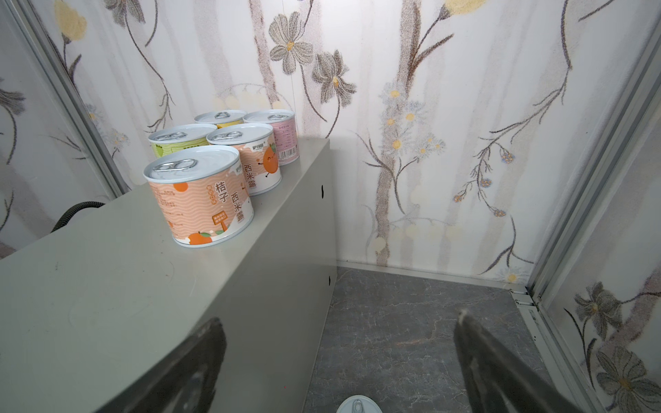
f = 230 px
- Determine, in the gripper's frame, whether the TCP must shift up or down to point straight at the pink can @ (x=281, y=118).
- Up
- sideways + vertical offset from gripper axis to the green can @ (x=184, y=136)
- Left by 7.2 inches, then up by 0.9 inches
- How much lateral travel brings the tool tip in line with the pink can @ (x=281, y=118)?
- Left by 3.2 inches
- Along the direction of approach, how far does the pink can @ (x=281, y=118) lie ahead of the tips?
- Roughly 11.4 inches
